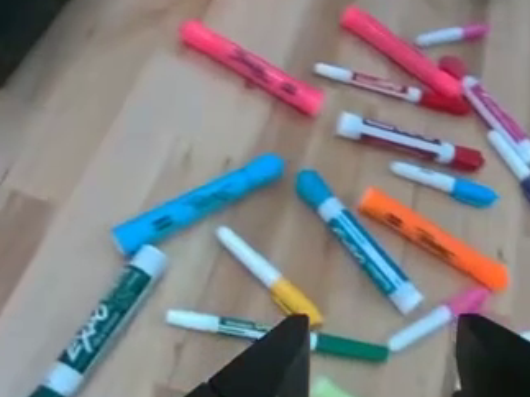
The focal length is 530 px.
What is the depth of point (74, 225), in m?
0.32
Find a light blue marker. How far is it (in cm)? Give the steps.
Pixel: (156, 225)
Endpoints: (116, 244), (282, 162)
Size in pixels = sqrt((282 - 116)**2 + (244 - 162)**2) = 185 px
Real size ~ 12.2 cm
Distance from the camera = focal length * real size / size in pixels = 530 * 12.2 / 185 = 35.0 cm
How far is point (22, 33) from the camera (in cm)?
33.2
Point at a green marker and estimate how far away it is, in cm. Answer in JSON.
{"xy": [333, 345], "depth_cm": 33.0}
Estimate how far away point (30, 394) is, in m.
0.28
